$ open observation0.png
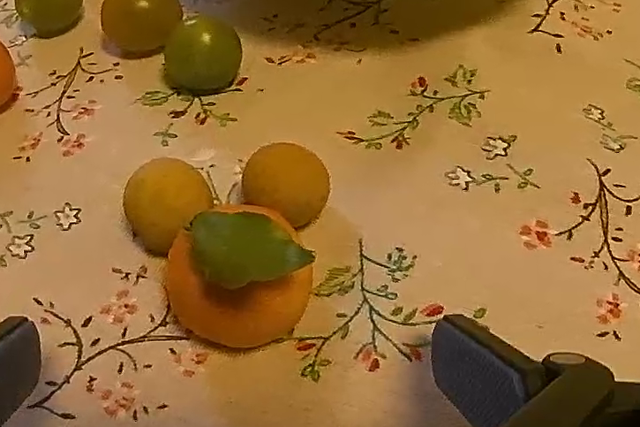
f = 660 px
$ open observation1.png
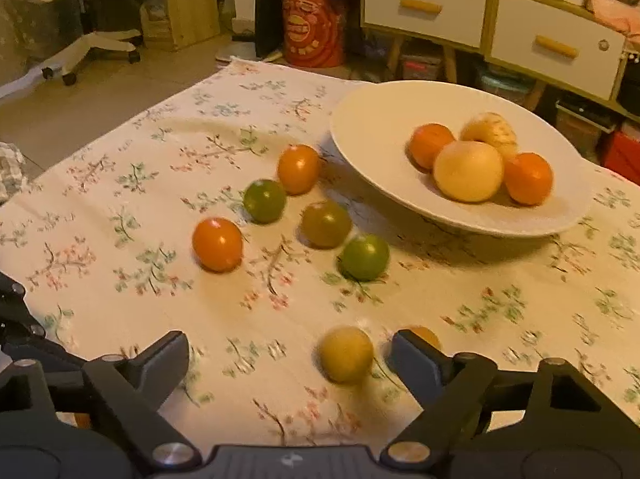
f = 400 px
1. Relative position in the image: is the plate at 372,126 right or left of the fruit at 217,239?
right
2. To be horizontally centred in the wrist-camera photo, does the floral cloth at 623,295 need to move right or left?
left
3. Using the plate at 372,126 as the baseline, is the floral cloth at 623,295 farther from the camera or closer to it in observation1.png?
closer
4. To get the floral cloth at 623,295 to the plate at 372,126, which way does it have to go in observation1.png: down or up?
up
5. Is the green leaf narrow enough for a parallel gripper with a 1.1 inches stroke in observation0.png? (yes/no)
yes
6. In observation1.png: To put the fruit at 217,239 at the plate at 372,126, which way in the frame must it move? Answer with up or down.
up
